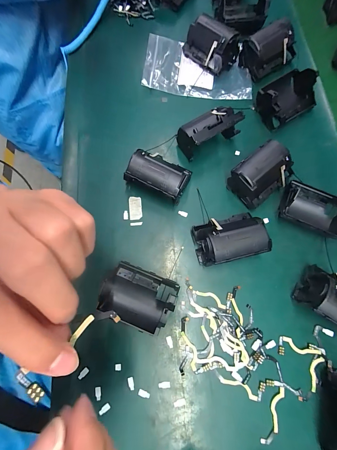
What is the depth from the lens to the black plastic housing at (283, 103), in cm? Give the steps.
Edge pixels: (256, 110), (318, 73)
Actual size across the view ≈ 9.5 cm
Apparent size = √((318 - 256)² + (110 - 73)²) = 72 px
Focal length ≈ 220 px
Depth = focal length · actual size / apparent size = 220 · 9.5 / 72 = 29.0 cm
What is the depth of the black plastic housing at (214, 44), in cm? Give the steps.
Edge pixels: (187, 32), (236, 59)
Actual size across the view ≈ 7.9 cm
Apparent size = √((236 - 187)² + (59 - 32)²) = 56 px
Depth = focal length · actual size / apparent size = 220 · 7.9 / 56 = 31.0 cm
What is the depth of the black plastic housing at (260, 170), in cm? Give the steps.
Edge pixels: (234, 194), (289, 151)
Actual size across the view ≈ 8.2 cm
Apparent size = √((289 - 234)² + (194 - 151)²) = 70 px
Depth = focal length · actual size / apparent size = 220 · 8.2 / 70 = 25.8 cm
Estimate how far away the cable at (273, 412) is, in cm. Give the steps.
Edge pixels: (277, 380), (268, 445)
Actual size across the view ≈ 6.2 cm
Apparent size = √((277 - 268)² + (445 - 380)²) = 66 px
Depth = focal length · actual size / apparent size = 220 · 6.2 / 66 = 20.7 cm
